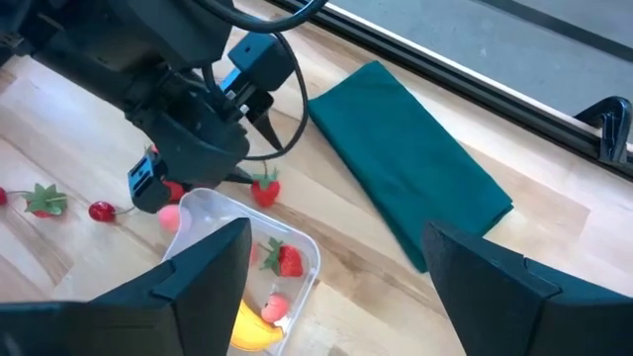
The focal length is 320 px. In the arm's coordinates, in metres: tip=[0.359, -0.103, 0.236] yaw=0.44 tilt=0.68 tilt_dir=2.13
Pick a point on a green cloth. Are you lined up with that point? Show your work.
Green cloth: at (410, 162)
Spot straight below the gripper: (348, 266)
Offset right in the picture ≈ 0.074 m
Offset up in the picture ≈ 0.113 m
Picture right, in the arm's axes = (cos(yaw), sin(yaw)) = (cos(0.44), sin(0.44)) = (0.905, 0.426)
Picture up, in the arm's axes = (-sin(yaw), cos(yaw)) = (-0.426, 0.905)
Move = offset right × picture right + offset up × picture up = 0.074 × (0.905, 0.426) + 0.113 × (-0.426, 0.905) = (0.019, 0.134) m
Target = tip + move = (0.359, -0.103) + (0.019, 0.134) = (0.378, 0.031) m
Distance to move = √(0.019² + 0.134²) = 0.135 m
Lined up (within 0.02 m)? 0.135 ≥ 0.02, so no
